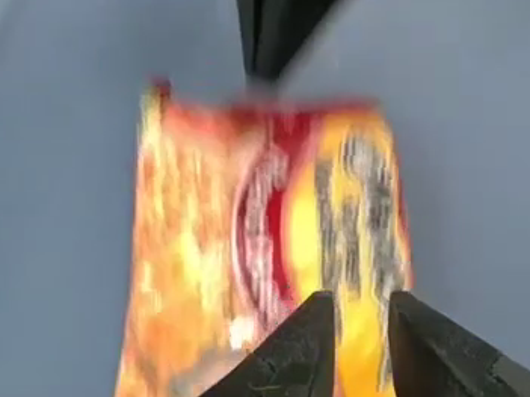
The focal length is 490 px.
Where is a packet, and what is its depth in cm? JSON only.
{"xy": [272, 222], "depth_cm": 16.7}
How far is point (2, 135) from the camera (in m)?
0.199
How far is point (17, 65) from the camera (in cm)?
21.6
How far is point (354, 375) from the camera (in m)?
0.160
